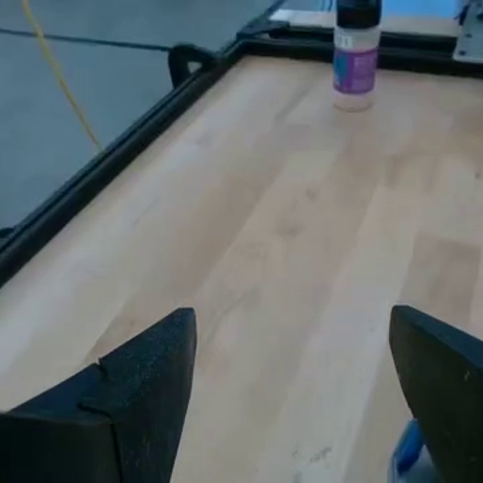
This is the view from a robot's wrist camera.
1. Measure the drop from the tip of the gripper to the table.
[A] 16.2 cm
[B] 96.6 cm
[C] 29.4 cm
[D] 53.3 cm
A
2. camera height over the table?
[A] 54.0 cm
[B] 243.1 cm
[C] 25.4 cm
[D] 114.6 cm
C
